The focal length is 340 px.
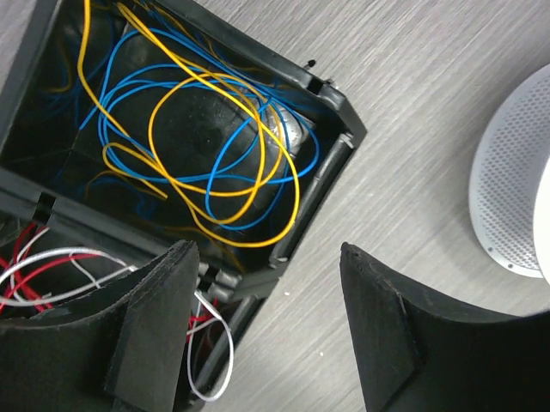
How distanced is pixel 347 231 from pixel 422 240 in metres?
0.069

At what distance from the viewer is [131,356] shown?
78mm

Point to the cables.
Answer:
(233, 194)

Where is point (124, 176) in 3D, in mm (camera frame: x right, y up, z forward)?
(-106, 22, 234)

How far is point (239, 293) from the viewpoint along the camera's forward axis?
0.198 metres

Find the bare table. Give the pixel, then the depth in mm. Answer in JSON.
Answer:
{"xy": [412, 77], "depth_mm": 251}

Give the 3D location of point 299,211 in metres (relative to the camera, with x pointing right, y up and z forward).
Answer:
(0.015, -0.002, 0.219)

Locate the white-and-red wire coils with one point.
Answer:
[51, 267]

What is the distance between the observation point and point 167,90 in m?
0.226

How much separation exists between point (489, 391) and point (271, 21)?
0.774ft

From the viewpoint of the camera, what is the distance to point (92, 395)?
0.217ft

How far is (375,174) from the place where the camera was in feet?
0.878

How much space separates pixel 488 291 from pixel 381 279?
0.928 feet

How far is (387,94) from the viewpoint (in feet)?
0.824

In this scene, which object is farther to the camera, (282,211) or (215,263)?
(282,211)

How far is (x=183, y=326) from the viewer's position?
0.404 feet

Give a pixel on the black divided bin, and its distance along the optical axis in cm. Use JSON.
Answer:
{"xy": [343, 116], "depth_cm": 18.2}

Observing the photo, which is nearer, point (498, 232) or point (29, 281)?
point (29, 281)

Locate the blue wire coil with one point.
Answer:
[225,146]

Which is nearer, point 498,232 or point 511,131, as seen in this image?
point 511,131

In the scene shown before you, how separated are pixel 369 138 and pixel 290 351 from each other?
197 millimetres

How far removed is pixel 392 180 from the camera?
10.67 inches
